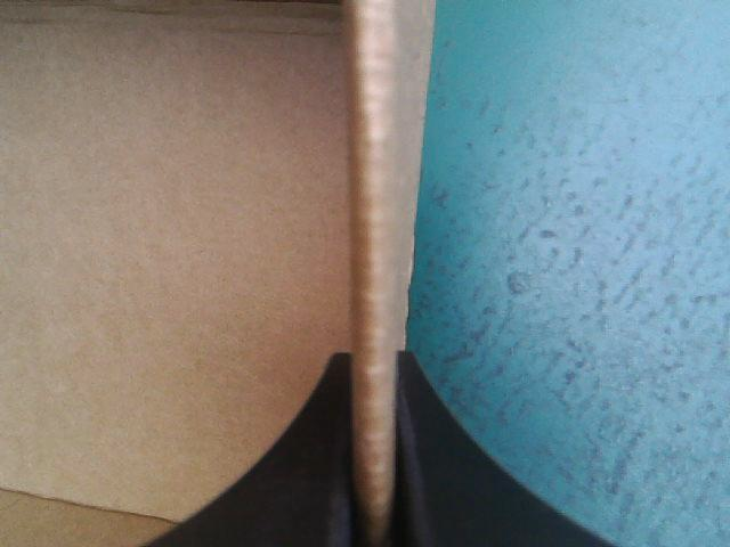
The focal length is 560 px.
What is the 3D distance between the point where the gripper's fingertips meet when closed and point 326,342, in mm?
61

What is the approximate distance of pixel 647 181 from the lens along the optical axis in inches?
9.30

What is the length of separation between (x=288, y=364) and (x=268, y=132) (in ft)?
0.24

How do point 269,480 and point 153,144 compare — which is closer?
point 269,480

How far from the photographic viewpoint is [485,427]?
0.763 ft

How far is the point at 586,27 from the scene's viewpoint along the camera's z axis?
0.25 metres

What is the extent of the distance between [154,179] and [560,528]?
0.15 m

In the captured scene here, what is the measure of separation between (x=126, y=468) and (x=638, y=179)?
0.23 meters

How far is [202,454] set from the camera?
195mm

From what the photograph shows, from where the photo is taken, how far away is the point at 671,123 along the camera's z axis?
0.781ft

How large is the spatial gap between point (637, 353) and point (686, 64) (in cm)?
12.4

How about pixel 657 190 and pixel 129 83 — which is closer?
pixel 129 83

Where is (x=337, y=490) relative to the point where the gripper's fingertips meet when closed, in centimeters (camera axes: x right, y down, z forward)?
(-0.5, -0.2, -5.1)

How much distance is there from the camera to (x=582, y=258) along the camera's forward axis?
0.24 m

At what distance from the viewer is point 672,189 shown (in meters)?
0.23

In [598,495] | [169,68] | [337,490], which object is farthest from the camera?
[598,495]

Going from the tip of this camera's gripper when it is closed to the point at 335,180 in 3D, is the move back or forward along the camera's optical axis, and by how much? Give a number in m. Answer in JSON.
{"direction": "forward", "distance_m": 0.051}

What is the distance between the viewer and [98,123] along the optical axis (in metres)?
0.18

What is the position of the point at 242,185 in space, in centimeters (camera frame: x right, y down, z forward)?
(-3.8, -1.9, 17.5)

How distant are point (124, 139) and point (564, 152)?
17.6 cm

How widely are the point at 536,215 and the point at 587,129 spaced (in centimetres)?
4.4

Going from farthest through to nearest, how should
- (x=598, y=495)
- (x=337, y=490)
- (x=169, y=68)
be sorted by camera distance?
1. (x=598, y=495)
2. (x=169, y=68)
3. (x=337, y=490)

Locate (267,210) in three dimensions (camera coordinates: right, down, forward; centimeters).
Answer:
(-3.0, -1.2, 17.6)

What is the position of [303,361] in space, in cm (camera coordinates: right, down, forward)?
(-2.0, 3.8, 18.4)

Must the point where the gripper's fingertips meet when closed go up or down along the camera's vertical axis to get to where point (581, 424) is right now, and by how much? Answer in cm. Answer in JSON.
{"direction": "down", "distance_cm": 3.8}

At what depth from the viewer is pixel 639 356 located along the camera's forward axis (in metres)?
0.22

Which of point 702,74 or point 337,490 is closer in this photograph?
point 337,490
